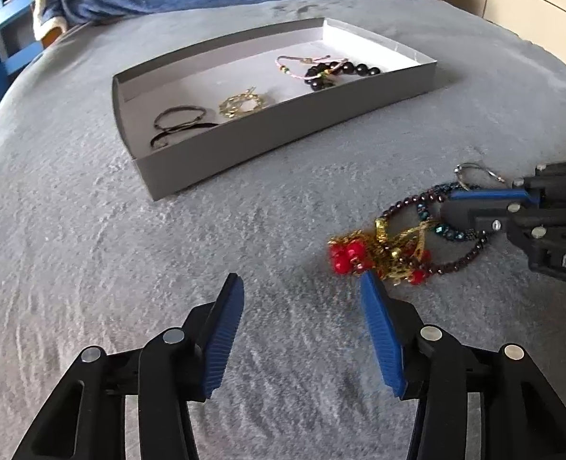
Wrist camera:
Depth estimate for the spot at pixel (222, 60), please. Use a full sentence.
The distance from the camera to the spot at pixel (222, 60) comes out to 303 mm.
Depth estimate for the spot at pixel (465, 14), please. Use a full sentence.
The distance from the camera to the spot at pixel (465, 14) comes out to 590 mm.
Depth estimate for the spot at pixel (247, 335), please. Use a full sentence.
The distance from the camera to the spot at pixel (247, 335) comes out to 129 mm.
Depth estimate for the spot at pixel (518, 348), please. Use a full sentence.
The distance from the camera to the spot at pixel (518, 348) comes out to 60 mm.
